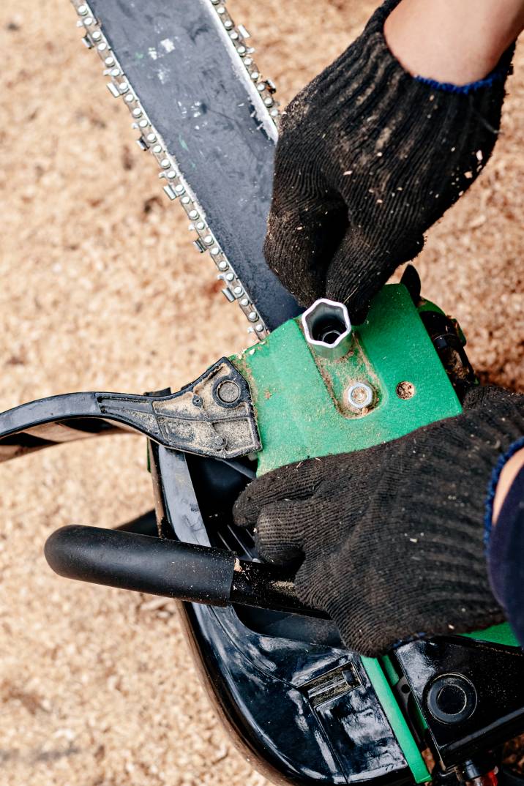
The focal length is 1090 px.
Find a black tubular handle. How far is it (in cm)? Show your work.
Position in the image: (169, 570)
Opposite edges: (46, 544), (324, 615)
Span in pixels = √((324 − 46)² + (615 − 544)²) = 287 px
Physical span ≈ 14.0 cm
Distance = focal length × physical span ÷ span in pixels = 1090 × 14.0 ÷ 287 = 53.2 cm
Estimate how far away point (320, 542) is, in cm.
53.7
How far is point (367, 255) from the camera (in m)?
0.561
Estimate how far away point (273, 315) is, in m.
0.635
